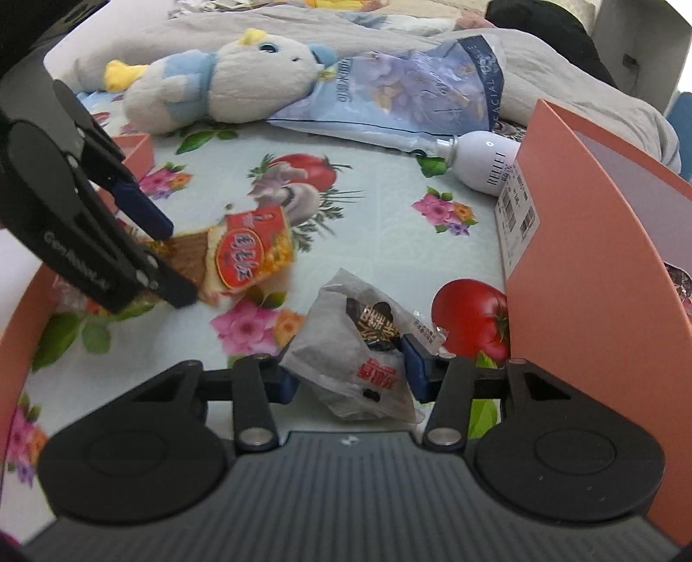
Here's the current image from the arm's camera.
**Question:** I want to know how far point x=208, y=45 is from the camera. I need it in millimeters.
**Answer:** 384 mm.

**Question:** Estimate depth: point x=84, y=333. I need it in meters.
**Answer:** 0.150 m.

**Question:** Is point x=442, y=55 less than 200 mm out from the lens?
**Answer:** No.

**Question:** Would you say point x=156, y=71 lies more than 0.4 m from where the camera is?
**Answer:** No.

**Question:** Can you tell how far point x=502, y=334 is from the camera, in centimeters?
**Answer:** 19.3 cm.

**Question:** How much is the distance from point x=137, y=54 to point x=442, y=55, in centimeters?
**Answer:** 51.2 cm.

